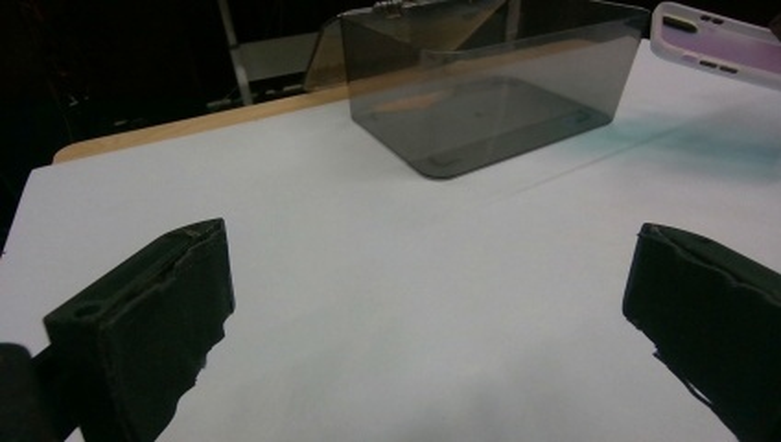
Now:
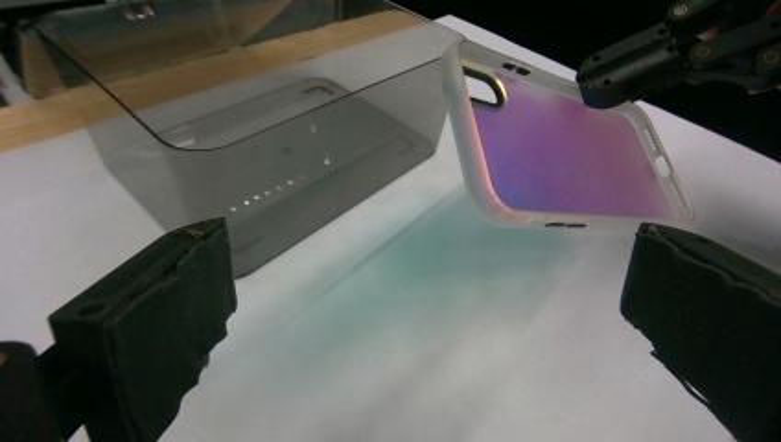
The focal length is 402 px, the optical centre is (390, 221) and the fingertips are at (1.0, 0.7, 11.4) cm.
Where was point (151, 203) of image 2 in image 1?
[385, 137]
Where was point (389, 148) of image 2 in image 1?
[568, 117]
